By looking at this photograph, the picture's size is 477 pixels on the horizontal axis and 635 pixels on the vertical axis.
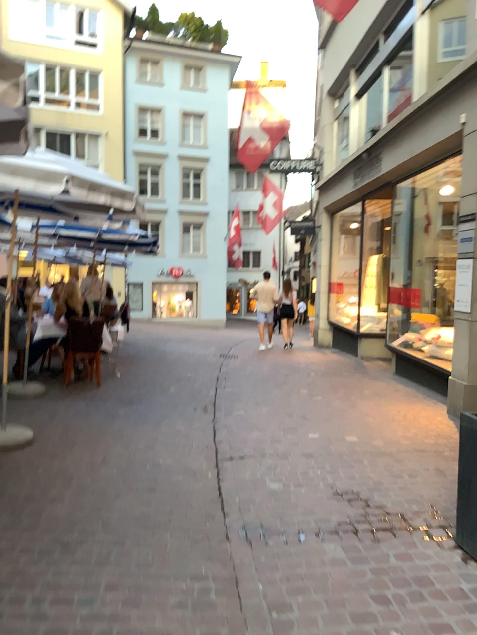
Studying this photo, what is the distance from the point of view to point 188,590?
236 centimetres

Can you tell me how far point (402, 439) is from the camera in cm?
457

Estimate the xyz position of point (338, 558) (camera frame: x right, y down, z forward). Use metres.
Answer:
(0.50, 1.24, 2.66)

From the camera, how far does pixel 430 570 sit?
8.37 ft

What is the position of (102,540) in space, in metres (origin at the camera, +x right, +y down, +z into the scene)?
(-0.70, 1.20, 2.76)

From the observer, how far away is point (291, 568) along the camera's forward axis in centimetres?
257

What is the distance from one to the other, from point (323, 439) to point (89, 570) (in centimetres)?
258

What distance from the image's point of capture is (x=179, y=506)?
10.6ft

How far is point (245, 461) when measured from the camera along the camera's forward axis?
4082 millimetres

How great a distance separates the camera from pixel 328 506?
3.27m

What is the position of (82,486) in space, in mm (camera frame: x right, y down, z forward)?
(-1009, 1142, 3447)

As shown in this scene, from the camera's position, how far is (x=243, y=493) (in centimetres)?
347

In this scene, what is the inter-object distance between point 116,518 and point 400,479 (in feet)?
6.32

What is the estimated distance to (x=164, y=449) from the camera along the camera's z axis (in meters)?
4.31
